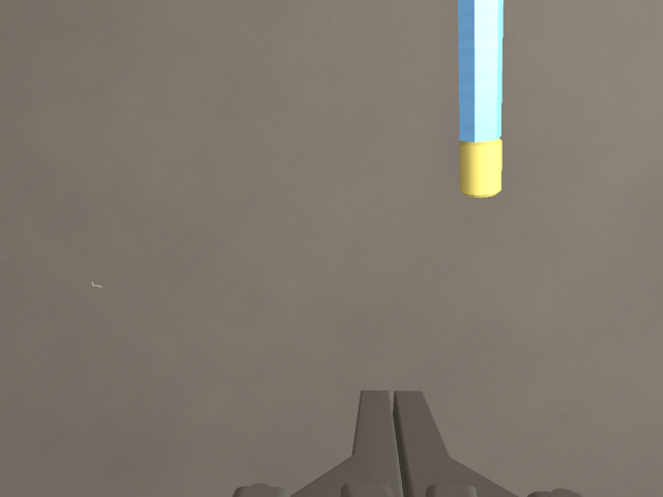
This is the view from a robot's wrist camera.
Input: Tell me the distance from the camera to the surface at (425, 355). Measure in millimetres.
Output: 162 mm
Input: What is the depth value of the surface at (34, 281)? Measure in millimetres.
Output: 152 mm
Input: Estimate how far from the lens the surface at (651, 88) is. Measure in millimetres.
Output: 133 mm
